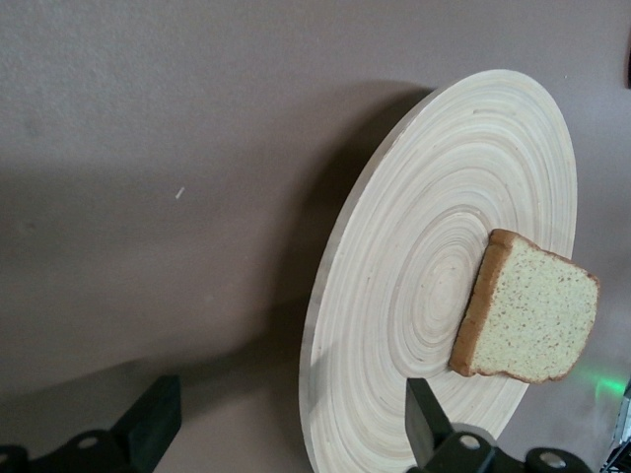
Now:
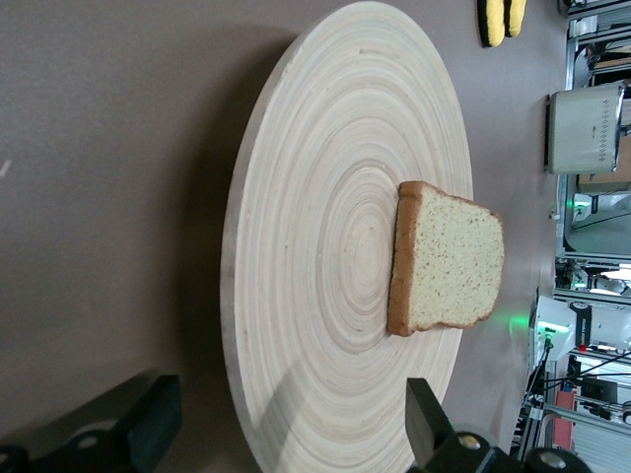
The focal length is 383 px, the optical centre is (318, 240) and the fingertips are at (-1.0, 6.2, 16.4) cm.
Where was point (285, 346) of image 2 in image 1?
[349, 361]
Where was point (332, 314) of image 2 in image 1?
[398, 341]
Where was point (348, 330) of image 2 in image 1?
[410, 357]
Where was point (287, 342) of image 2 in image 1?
[352, 358]
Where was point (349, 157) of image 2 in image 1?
[444, 202]
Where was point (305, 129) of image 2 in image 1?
[406, 180]
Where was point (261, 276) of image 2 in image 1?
[342, 302]
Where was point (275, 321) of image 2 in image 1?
[346, 340]
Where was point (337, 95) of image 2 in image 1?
[444, 149]
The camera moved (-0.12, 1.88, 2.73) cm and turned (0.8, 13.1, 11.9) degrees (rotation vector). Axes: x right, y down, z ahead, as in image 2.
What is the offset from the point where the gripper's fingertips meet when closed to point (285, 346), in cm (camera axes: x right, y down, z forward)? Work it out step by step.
In image 1: (349, 361)
Lens distortion: small
Corrected for the turn = (349, 361) rotated by (-0.8, -13.1, -11.9) degrees = (287, 367)
Parallax in y = 367 − 346 = 21 px
Pixels from centre = 367 − 240 = 127 px
Depth = (focal length × move down − pixels from centre × move ahead) ÷ parallax = (383 × 1.88 − 127 × 2.73) ÷ 21 = (720.04 − 346.71) ÷ 21 = 373.33 ÷ 21 = 17.8 cm
Right of the camera = (x − centre x) × depth ÷ focal length = (285 − 318) × 17.8 ÷ 383 = -1.5 cm
Down from the camera = (y − centre y) × depth ÷ focal length = (346 − 240) × 17.8 ÷ 383 = 4.9 cm
Offset = (right, down, depth) − fingertips = (-1.5, 4.9, 17.8) − (-1.0, 6.2, 16.4) = (-0.5, -1.3, 1.4) cm
If I closed now, would that point be between the fingertips? maybe
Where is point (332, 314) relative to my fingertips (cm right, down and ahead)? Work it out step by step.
In image 1: (398, 341)
Lens distortion: small
Corrected for the turn = (398, 341) rotated by (-0.8, -13.1, -11.9) degrees = (329, 335)
Parallax in y = 335 − 314 = 21 px
Pixels from centre = 335 − 240 = 95 px
Depth = (focal length × move down − pixels from centre × move ahead) ÷ parallax = (383 × 1.88 − 95 × 2.73) ÷ 21 = (720.04 − 259.35) ÷ 21 = 460.69 ÷ 21 = 21.9 cm
Right of the camera = (x − centre x) × depth ÷ focal length = (332 − 318) × 21.9 ÷ 383 = 0.8 cm
Down from the camera = (y − centre y) × depth ÷ focal length = (314 − 240) × 21.9 ÷ 383 = 4.2 cm
Offset = (right, down, depth) − fingertips = (0.8, 4.2, 21.9) − (-1.0, 6.2, 16.4) = (1.8, -2.0, 5.5) cm
If I closed now, would that point be between the fingertips? no
